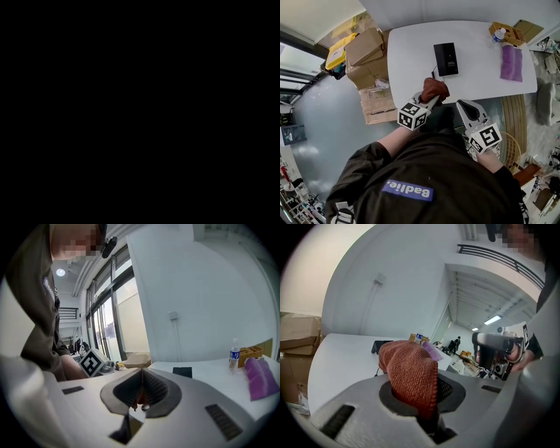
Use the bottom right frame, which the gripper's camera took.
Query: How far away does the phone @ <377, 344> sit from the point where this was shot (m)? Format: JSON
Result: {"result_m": 0.289}
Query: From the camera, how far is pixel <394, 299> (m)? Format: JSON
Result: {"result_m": 0.621}
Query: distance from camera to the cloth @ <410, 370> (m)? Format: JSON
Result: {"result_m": 0.070}
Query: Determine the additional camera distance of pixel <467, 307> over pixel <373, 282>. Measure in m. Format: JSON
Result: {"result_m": 1.984}
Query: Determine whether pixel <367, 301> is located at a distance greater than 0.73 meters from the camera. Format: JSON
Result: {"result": false}
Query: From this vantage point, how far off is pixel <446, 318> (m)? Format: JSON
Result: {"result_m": 3.103}
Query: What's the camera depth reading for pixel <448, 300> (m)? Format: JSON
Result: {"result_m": 1.863}
